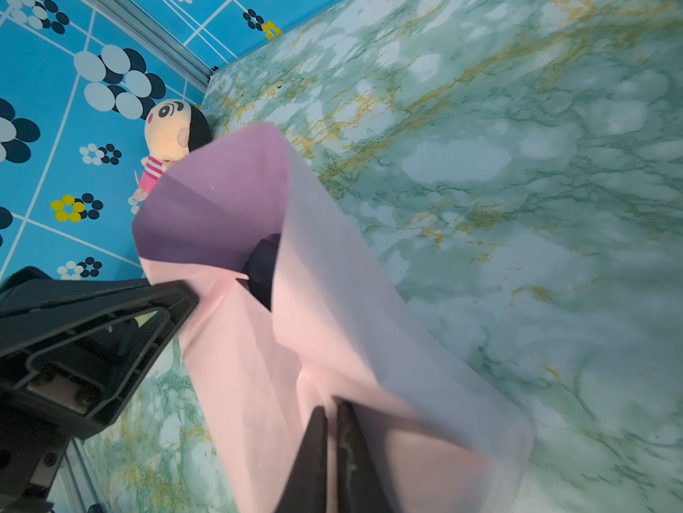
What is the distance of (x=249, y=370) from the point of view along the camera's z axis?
0.401 ft

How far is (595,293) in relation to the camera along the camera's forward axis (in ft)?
0.580

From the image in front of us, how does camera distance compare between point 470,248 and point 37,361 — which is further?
point 470,248

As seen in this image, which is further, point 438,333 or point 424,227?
point 424,227

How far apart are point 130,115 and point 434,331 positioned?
69.3cm

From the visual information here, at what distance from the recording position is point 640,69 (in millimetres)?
195

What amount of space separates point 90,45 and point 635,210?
0.802 m

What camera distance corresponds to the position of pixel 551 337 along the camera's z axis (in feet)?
0.597

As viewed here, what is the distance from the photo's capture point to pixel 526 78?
233 millimetres

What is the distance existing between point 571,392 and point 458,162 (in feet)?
0.530

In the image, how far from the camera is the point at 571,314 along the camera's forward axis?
0.590 feet

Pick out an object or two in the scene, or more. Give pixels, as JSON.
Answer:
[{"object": "black gift box", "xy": [263, 270]}]

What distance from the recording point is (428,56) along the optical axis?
293 millimetres

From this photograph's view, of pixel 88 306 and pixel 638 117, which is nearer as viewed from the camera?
pixel 88 306

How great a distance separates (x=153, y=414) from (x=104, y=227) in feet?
1.215

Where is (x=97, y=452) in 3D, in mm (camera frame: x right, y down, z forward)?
(-388, 290, 451)

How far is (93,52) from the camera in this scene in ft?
1.731

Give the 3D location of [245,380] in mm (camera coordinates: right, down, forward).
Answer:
(-40, 48, 122)
